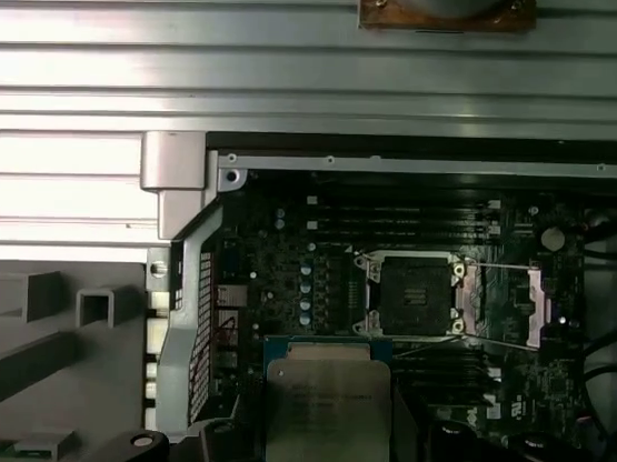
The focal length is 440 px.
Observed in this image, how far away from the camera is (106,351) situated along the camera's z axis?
1.253 ft

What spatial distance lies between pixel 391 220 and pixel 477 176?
0.139 meters

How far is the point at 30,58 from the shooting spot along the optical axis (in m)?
0.391

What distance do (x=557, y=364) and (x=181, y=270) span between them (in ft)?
1.044

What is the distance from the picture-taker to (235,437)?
0.105 m

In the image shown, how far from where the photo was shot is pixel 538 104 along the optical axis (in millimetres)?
394

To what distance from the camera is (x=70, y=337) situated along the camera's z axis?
0.380 m

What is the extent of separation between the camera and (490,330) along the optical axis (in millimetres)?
366

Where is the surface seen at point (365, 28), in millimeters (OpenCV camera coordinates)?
(51, -183, 393)

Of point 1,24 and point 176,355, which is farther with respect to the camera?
point 1,24

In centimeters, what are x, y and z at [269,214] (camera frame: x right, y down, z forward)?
(-3.2, -1.3, 36.7)

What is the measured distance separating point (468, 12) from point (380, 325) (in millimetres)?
276

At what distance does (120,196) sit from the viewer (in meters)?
0.390

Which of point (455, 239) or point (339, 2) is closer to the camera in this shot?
point (455, 239)

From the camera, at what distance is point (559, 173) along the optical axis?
0.220 metres

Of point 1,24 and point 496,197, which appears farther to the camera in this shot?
point 1,24

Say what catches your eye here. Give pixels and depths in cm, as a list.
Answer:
- case wall [186, 317]: 23.4 cm
